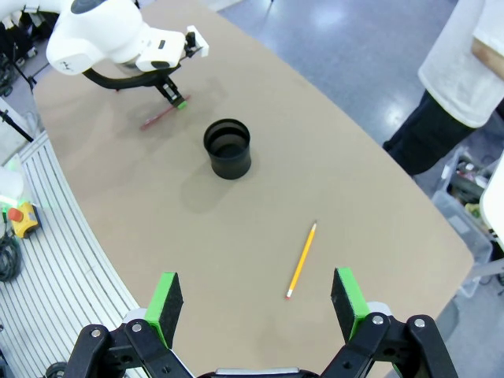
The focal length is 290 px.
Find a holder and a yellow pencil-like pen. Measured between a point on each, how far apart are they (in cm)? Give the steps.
Holder: at (227, 148), depth: about 56.2 cm
Yellow pencil-like pen: at (302, 261), depth: about 51.5 cm
Difference in the image plane: about 25.6 cm
Depth difference = 56.2 - 51.5 = 4.7 cm
Total distance = sqrt(difference in the image plane^2 + depth difference^2) = sqrt(25.6^2 + 4.7^2) = 26.0 cm
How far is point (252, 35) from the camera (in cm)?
194.1
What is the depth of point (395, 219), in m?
0.54
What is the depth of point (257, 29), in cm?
196.4
